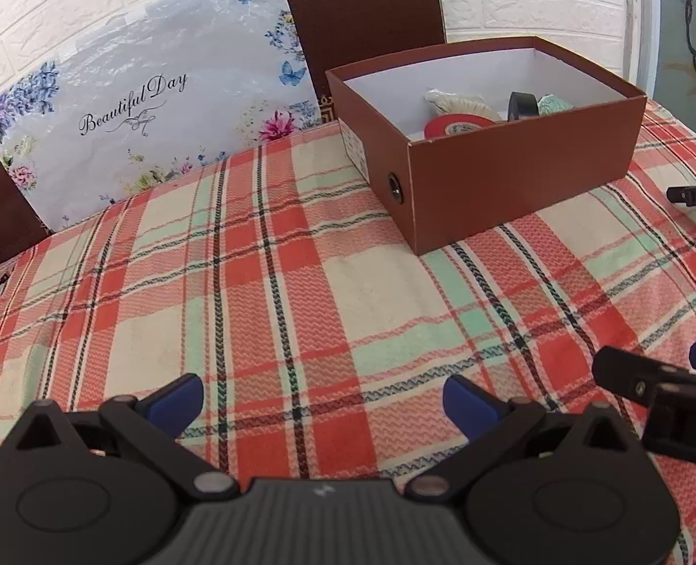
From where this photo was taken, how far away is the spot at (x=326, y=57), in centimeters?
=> 41.0 cm
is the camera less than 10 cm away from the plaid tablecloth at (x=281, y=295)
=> no
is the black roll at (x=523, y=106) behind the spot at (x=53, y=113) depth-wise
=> no
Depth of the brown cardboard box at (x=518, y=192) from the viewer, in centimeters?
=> 26.7 cm
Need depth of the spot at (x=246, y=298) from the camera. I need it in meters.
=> 0.275 m
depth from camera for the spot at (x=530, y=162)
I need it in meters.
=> 0.244 m
